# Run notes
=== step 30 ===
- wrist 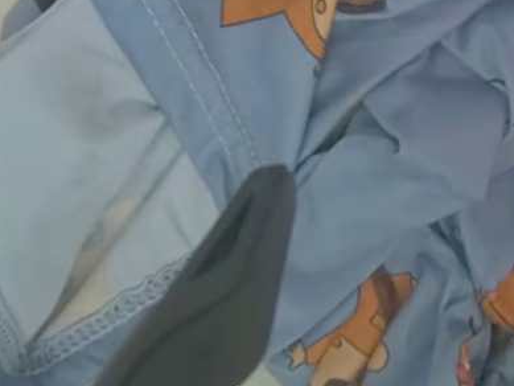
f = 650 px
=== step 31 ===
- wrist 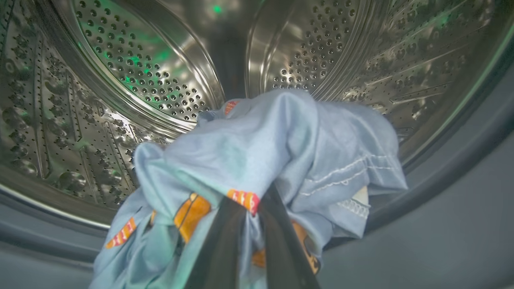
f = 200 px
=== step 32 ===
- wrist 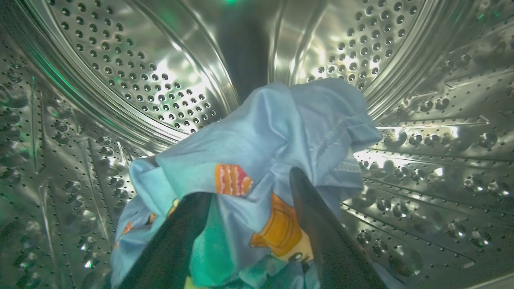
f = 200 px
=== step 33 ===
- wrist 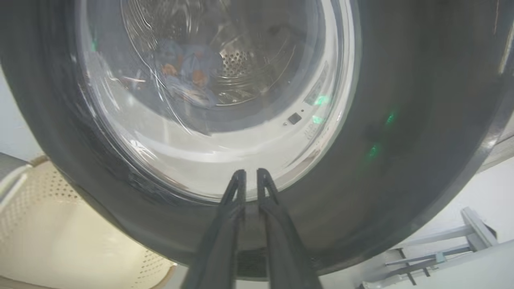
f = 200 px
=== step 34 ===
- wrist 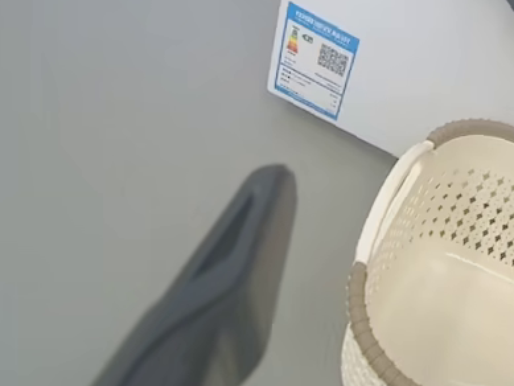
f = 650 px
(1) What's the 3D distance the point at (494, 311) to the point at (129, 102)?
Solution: ~32.2cm
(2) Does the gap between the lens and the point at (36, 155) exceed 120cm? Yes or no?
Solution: no
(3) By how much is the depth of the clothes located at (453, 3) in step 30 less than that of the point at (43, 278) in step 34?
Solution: 34.4cm
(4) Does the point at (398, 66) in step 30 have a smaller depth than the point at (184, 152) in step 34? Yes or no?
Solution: yes
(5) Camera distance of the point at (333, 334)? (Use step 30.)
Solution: ~14.9cm
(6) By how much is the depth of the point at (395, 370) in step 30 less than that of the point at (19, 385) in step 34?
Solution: 27.6cm
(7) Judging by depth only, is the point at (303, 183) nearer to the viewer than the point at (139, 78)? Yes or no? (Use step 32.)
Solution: yes
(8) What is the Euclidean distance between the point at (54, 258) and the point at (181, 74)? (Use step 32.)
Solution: ~21.7cm
